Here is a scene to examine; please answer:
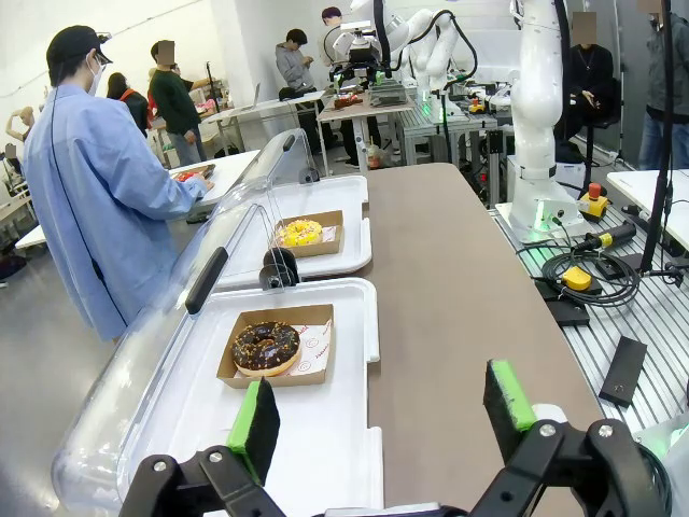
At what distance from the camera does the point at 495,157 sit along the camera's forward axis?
2409mm

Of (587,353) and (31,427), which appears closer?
(587,353)

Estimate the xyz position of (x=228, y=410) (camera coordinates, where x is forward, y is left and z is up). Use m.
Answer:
(0.445, 0.142, -0.181)

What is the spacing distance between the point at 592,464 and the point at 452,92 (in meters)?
3.086

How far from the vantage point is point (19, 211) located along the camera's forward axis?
150.82 inches

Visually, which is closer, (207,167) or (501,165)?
(207,167)

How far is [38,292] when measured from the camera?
2.793 metres

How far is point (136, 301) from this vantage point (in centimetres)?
88.6

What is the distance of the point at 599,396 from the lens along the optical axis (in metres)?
0.512

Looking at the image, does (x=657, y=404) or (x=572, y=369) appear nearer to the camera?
(x=572, y=369)

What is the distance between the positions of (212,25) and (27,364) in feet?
11.827

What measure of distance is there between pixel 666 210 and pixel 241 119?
3.759 metres

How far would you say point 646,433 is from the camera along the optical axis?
41.1cm

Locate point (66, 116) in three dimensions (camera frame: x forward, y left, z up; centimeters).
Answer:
(68.2, 63.0, 33.4)

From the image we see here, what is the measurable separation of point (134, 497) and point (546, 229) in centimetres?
103.6

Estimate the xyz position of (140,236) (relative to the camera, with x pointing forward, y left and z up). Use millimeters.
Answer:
(883, 507, 69)

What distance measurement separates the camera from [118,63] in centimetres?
352.7

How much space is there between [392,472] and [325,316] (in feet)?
0.823

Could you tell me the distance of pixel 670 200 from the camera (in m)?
0.534

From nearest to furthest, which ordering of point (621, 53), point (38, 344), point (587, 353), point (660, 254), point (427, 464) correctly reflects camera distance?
point (427, 464)
point (587, 353)
point (660, 254)
point (38, 344)
point (621, 53)

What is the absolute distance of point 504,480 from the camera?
2.87 inches

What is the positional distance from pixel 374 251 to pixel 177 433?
460 mm

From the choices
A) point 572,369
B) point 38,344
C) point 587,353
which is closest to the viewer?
point 572,369
